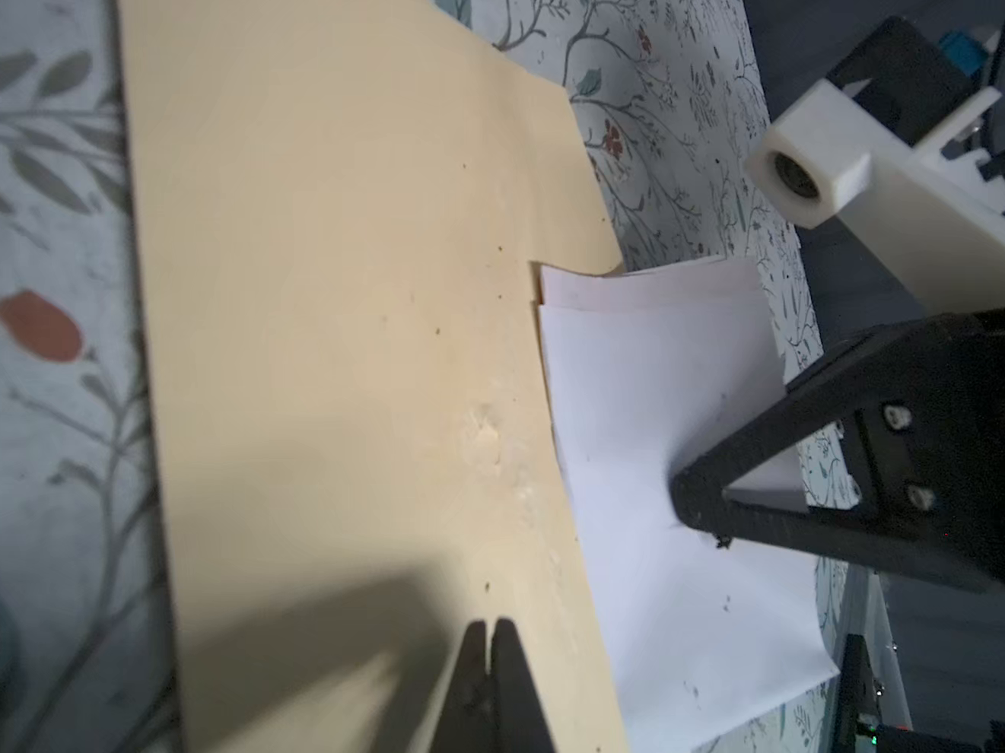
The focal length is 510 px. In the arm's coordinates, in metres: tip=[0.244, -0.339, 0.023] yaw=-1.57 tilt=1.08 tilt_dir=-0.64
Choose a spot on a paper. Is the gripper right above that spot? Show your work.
Paper: at (663, 371)
Where the gripper would land: (442, 646)
Gap right in the picture: about 0.076 m
Gap up in the picture: about 0.066 m
Picture right, in the arm's axes = (cos(yaw), sin(yaw)) = (cos(-1.57), sin(-1.57)) = (0.001, -1.000)
Picture up, in the arm's axes = (-sin(yaw), cos(yaw)) = (1.000, 0.001)
Move = gap right * picture right + gap up * picture up = 0.076 * (0.001, -1.000) + 0.066 * (1.000, 0.001) = (0.066, -0.076) m
Goal = tip + move = (0.244, -0.339) + (0.066, -0.076) = (0.310, -0.415) m
Distance to move = sqrt(0.066^2 + (-0.076)^2) = 0.101 m
Lined up (within 0.02 m)? 0.101 >= 0.02, so no
